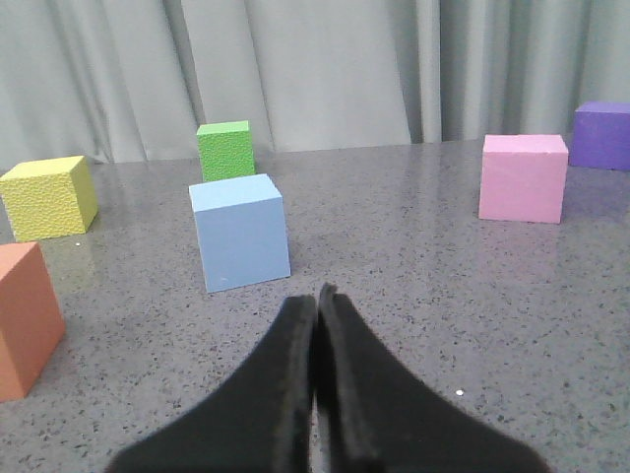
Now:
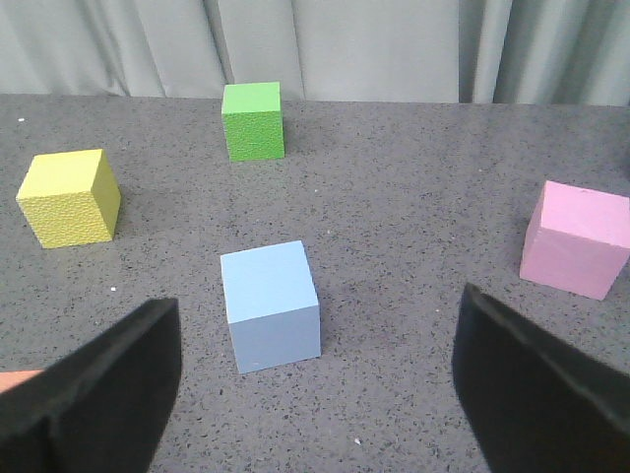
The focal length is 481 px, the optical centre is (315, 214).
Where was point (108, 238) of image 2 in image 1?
[82, 231]
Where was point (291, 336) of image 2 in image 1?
[258, 240]
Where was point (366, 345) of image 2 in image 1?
[336, 266]
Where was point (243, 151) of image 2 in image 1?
[217, 173]
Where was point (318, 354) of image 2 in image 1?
[288, 273]
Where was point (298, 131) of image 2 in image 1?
[268, 166]
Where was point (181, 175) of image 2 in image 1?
[157, 196]
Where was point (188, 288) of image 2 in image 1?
[158, 251]
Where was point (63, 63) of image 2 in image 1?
[55, 135]
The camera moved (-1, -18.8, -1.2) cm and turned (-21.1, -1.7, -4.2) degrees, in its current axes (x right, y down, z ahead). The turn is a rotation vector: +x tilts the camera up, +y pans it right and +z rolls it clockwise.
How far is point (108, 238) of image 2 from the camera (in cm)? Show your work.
Same point in image 1: (82, 231)
Lens distortion: small
Corrected for the turn = (82, 231) rotated by (21.1, 1.7, 4.2) degrees = (91, 31)
Disparity in y = 31 − 238 = -207 px
Pixels from centre = 31 − 214 = -183 px
Depth = (focal length × move down − pixels from centre × move ahead) ÷ disparity = (481 × (-18.8) − (-183) × (-1.2)) ÷ (-207) = (-9042.8 − 219.6) ÷ (-207) = -9262.4 ÷ (-207) = 44.7 cm
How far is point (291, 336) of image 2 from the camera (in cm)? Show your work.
Same point in image 1: (258, 240)
Lens distortion: small
Corrected for the turn = (258, 240) rotated by (21.1, 1.7, 4.2) degrees = (275, 54)
Disparity in y = 54 − 336 = -282 px
Pixels from centre = 54 − 214 = -160 px
Depth = (focal length × move down − pixels from centre × move ahead) ÷ disparity = (481 × (-18.8) − (-160) × (-1.2)) ÷ (-282) = (-9042.8 − 192) ÷ (-282) = -9234.8 ÷ (-282) = 32.7 cm
